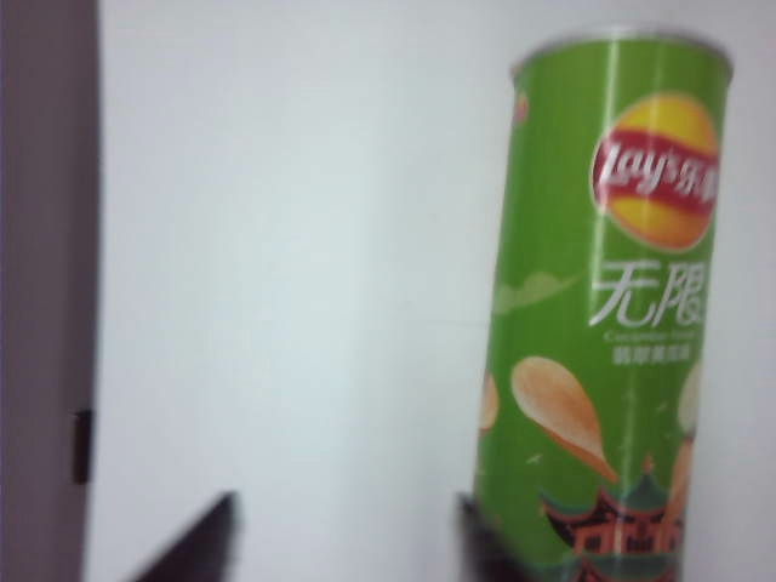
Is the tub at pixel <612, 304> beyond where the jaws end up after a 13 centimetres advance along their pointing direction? no
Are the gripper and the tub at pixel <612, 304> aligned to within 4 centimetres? no
